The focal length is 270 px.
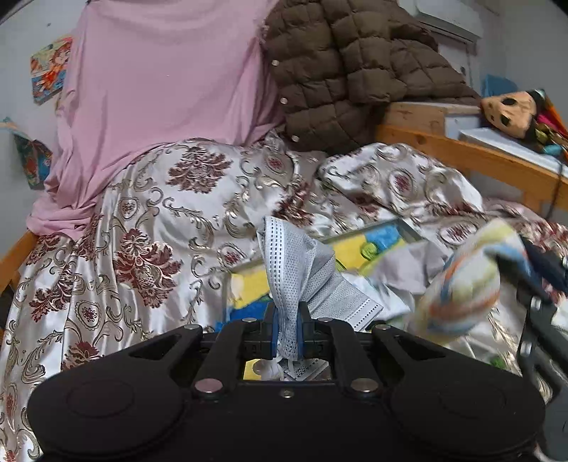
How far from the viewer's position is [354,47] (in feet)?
1.85

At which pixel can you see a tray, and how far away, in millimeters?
(355, 249), 496 millimeters

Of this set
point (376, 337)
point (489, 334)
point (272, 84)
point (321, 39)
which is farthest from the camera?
point (272, 84)

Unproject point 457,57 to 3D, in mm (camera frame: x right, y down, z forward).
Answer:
(1226, -1353, 1248)

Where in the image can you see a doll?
(511,110)

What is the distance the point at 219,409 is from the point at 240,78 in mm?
1124

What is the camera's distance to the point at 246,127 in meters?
0.98

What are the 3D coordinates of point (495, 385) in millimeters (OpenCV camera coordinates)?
(54, 36, 45)

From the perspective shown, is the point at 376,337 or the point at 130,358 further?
the point at 376,337

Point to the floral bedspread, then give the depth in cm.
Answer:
[142, 249], 52.1 cm

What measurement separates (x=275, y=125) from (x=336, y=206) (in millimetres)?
617

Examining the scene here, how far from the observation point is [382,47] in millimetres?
539

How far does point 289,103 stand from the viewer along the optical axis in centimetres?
79.5

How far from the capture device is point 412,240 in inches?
17.95

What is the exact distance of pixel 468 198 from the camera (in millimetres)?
447

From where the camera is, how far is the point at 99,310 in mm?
409

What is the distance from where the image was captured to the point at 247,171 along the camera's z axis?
0.65m

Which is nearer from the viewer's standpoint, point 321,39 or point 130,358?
point 130,358

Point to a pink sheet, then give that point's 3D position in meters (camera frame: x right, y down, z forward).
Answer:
[160, 89], at (-0.474, -0.581, 0.784)

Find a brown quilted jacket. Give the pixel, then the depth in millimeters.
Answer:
(355,71), 604 millimeters

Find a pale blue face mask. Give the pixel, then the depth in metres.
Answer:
[296, 270], 0.145 metres

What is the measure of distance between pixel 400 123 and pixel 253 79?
631 mm

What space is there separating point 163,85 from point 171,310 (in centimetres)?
82.8
